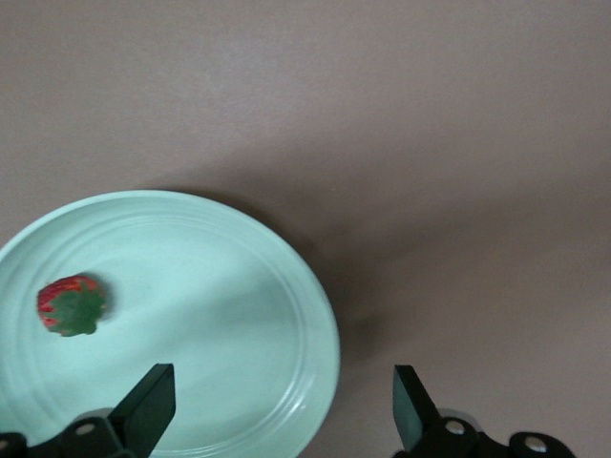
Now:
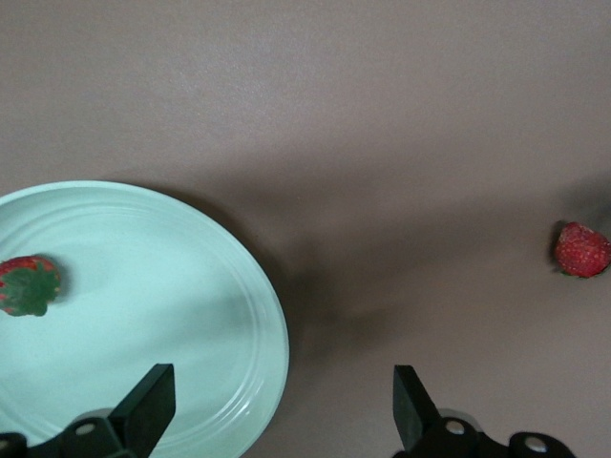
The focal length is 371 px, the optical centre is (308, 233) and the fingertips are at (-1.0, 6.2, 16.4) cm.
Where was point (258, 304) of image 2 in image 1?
[301, 298]
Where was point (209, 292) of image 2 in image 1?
[250, 292]
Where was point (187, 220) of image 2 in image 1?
[224, 221]
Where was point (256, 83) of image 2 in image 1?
[281, 76]
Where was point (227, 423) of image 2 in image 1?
[281, 423]
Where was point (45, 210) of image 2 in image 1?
[84, 225]
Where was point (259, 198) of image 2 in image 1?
[293, 192]
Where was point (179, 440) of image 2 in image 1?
[234, 444]
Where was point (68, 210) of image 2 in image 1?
[107, 223]
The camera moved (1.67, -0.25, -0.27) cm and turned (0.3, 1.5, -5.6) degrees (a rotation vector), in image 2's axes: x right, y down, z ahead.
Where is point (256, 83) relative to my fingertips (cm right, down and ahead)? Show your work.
Match in image 1: (281, 76)
Lens distortion: small
With the camera's turn undone = (281, 76) rotated by (-0.3, -1.5, 5.6) degrees = (287, 76)
Disparity in x = 287 - 256 = 31 px
Pixels from centre = 287 - 308 = -21 px
Depth = (focal length * move right - pixels from centre * move ahead) / disparity = (371 * 1.67 - (-21) * (-0.27)) / 31 = (619.57 - 5.67) / 31 = 613.9 / 31 = 19.8 cm
Right of the camera = (x - centre x) * depth / focal length = (256 - 308) * 19.8 / 371 = -2.8 cm
Down from the camera = (y - centre y) * depth / focal length = (83 - 233) * 19.8 / 371 = -8.0 cm
Offset = (right, down, depth) - fingertips = (-2.8, -8.0, 19.8) - (-1.0, 6.2, 16.4) = (-1.8, -14.2, 3.4) cm
Would the fingertips close on that exact spot? no
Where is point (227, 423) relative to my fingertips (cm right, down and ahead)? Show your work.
Match in image 1: (281, 423)
Lens distortion: small
With the camera's turn undone = (281, 423) rotated by (-0.3, -1.5, 5.6) degrees = (253, 422)
Disparity in x = 253 - 227 = 26 px
Pixels from centre = 253 - 308 = -55 px
Depth = (focal length * move right - pixels from centre * move ahead) / disparity = (371 * 1.67 - (-55) * (-0.27)) / 26 = (619.57 - 14.85) / 26 = 604.72 / 26 = 23.3 cm
Right of the camera ~ -5.1 cm
Down from the camera ~ 12.1 cm
Offset = (right, down, depth) - fingertips = (-5.1, 12.1, 23.3) - (-1.0, 6.2, 16.4) = (-4.1, 5.9, 6.9) cm
Would the fingertips close on that exact spot? no
